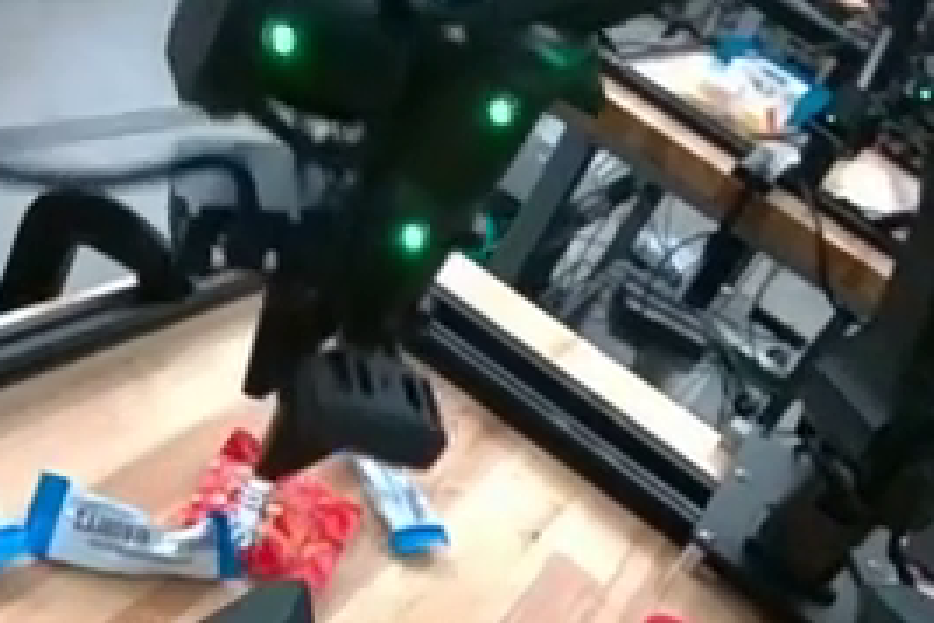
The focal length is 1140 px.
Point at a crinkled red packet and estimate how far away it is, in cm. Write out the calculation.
Position in the image: (295, 523)
Edges: (203, 472), (337, 562)
Size in the image = sqrt((337 - 203)**2 + (562 - 472)**2) = 161 px
Actual size ~ 7.7 cm
Depth = focal length * actual size / size in the image = 1140 * 7.7 / 161 = 54.5 cm
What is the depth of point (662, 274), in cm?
288.2
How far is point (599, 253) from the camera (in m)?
2.725
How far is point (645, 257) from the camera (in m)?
2.915
